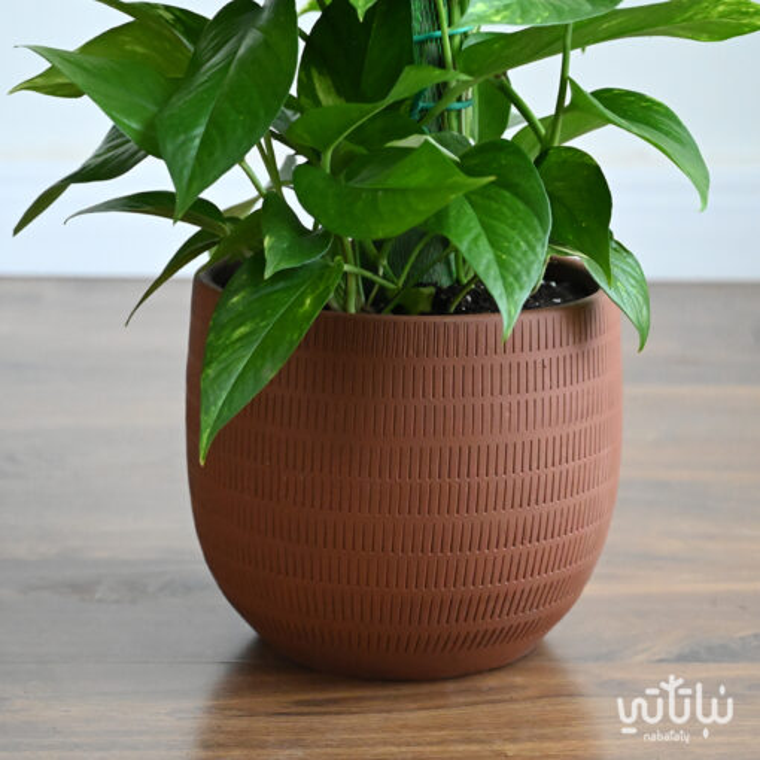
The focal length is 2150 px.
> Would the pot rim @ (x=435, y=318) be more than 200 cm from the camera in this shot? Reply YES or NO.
NO
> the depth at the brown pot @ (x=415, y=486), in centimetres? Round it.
117 cm or so.
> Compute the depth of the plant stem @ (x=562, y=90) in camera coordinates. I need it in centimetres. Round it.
Estimated at 113 cm.
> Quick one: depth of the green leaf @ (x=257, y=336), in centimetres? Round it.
About 110 cm from the camera.
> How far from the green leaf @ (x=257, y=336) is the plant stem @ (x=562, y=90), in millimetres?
The distance is about 207 mm.
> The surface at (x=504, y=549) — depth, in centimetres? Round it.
Estimated at 119 cm.
